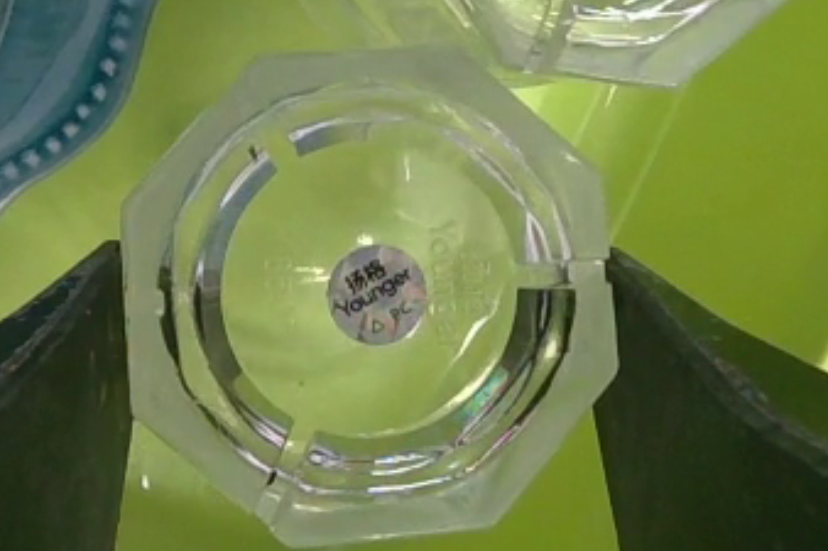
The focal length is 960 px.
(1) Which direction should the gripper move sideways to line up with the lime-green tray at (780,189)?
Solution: Right
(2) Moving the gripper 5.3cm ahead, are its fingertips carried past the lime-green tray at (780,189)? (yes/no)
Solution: Yes
